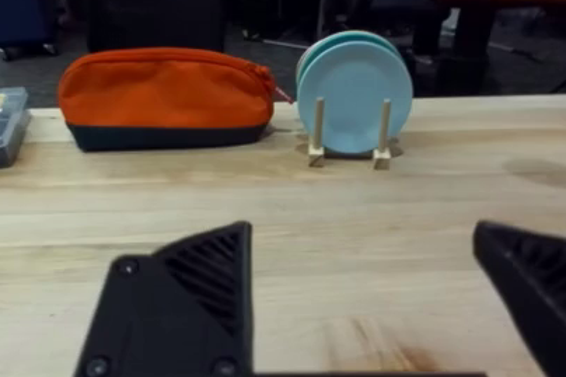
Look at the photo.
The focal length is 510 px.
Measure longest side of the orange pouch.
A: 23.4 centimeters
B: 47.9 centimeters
A
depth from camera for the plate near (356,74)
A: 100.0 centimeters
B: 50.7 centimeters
B
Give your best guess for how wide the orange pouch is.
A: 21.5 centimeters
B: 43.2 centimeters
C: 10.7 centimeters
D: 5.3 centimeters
C
